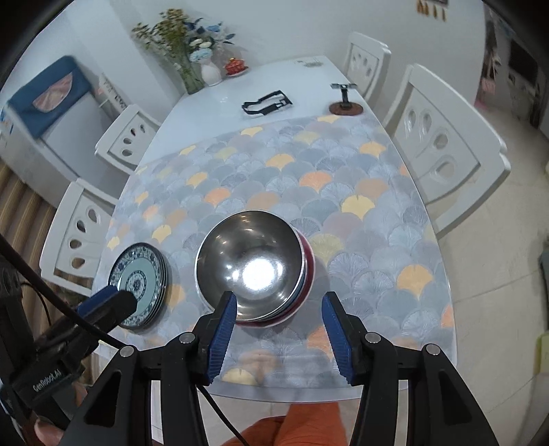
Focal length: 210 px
> How far is the blue-patterned plates located at (140,284) from where the picture was taken? Roughly is fine.
In camera coordinates, the blue-patterned plates located at (140,284) has a depth of 34 centimeters.
> How far is point (186,105) from where the picture was taken? Roughly is fine.
In camera coordinates, point (186,105) has a depth of 76 centimeters.
> How far is point (254,176) from where the picture was taken? Roughly is fine.
In camera coordinates, point (254,176) has a depth of 40 centimeters.
> How far is point (436,167) from where the picture was taken? Roughly is fine.
In camera coordinates, point (436,167) has a depth of 32 centimeters.
> How far is point (161,182) from where the picture was taken? Roughly is fine.
In camera coordinates, point (161,182) has a depth of 49 centimeters.
> How far is point (338,156) from where the picture was taken? Roughly is fine.
In camera coordinates, point (338,156) has a depth of 38 centimeters.
> what is distance of point (219,69) to the camera
Roughly is fine.
The range from the camera to point (219,69) is 74 centimeters.
